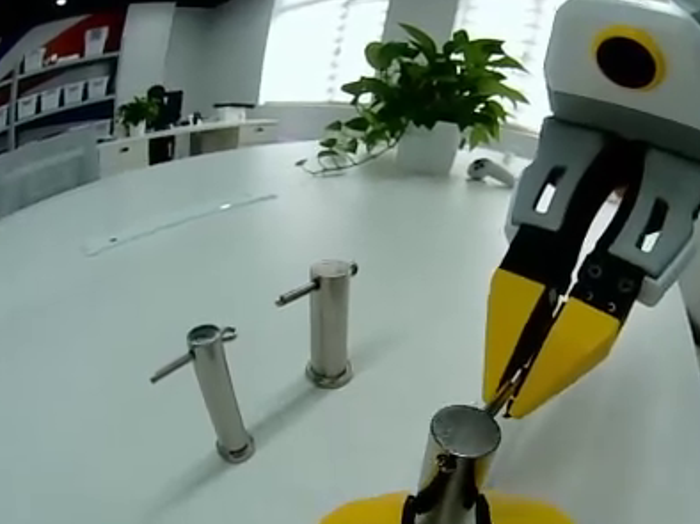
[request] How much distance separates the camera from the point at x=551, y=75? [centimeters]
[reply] The point at x=551, y=75 sits about 13cm away.
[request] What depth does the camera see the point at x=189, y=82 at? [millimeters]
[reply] 4399mm or so.
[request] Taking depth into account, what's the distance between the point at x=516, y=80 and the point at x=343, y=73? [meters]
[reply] They're about 1.56m apart.
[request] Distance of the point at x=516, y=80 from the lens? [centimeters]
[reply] The point at x=516, y=80 sits about 212cm away.
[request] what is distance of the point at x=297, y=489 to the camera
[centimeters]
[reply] Looks like 13cm.
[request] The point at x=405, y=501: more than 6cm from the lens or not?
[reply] Yes
